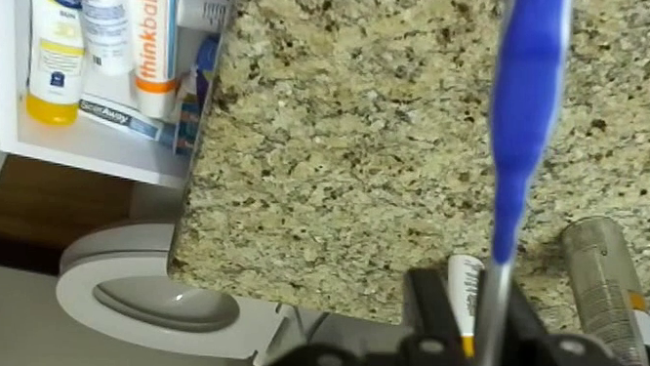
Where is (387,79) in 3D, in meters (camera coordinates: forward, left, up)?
(0.505, -0.044, 0.072)

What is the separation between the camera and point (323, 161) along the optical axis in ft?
1.840

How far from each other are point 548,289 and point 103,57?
453mm

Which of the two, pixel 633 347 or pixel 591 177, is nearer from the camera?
pixel 633 347

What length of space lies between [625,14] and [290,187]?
0.275 m

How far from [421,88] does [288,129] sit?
10.3cm

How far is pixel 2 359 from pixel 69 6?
45.08 inches

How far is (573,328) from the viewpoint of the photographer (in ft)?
2.406

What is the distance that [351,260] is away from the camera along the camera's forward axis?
0.648 m

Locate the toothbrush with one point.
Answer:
(529,66)

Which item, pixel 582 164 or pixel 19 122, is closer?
pixel 582 164

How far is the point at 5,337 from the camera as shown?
5.004ft

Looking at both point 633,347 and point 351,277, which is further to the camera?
point 351,277

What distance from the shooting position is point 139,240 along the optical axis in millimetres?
1260

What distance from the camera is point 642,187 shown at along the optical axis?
582 mm

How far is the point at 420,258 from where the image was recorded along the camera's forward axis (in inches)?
25.43

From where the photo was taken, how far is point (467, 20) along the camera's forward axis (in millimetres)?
470

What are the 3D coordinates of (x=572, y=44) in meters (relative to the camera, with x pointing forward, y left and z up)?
(0.484, -0.166, 0.092)
